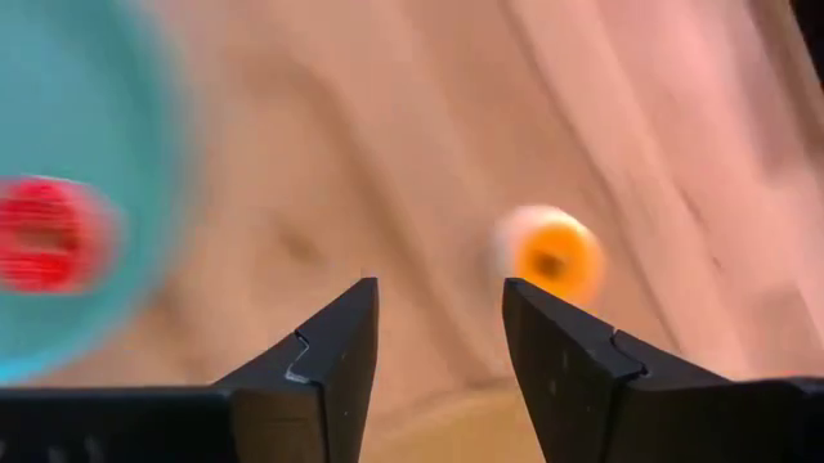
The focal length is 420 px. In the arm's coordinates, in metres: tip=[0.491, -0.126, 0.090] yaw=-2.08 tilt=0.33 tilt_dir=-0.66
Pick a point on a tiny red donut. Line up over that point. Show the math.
Tiny red donut: at (49, 233)
Where the gripper would land: (421, 261)
Offset right in the image ~ -0.154 m
Offset up in the image ~ 0.014 m
Image right, in the arm's axes = (cos(yaw), sin(yaw)) = (cos(-2.08), sin(-2.08)) = (-0.487, -0.873)
Image up, in the arm's axes = (-sin(yaw), cos(yaw)) = (0.873, -0.487)
Move = offset right * image right + offset up * image up = -0.154 * (-0.487, -0.873) + 0.014 * (0.873, -0.487) = (0.087, 0.128) m
New position = tip + move = (0.491, -0.126) + (0.087, 0.128) = (0.578, 0.002) m
Distance to move = sqrt(0.087**2 + 0.128**2) = 0.155 m
Lined up already (within 0.02 m)? 0.155 >= 0.02, so no
